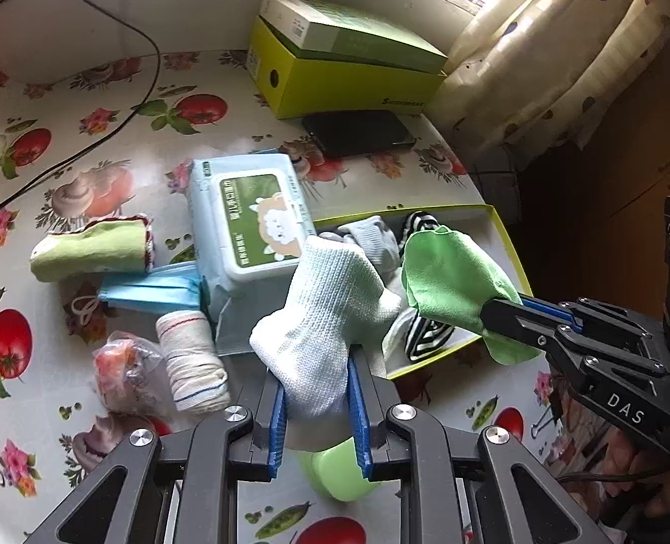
The surface at x=74, y=112 closer than 20 inches to the lens? (yes/no)

yes

Compute the norm of the vector from the surface at x=223, y=297 to the surface at x=220, y=202. I need it in inches.

2.9 inches

the surface at x=225, y=17 further from lens than the surface at x=220, y=202
(yes/no)

yes

Say how far the surface at x=74, y=112 is from the surface at x=225, y=17. I need it in inches.

10.2 inches

Compute the depth of the surface at x=223, y=297 in camera coordinates. I need it in inches.

8.1 inches

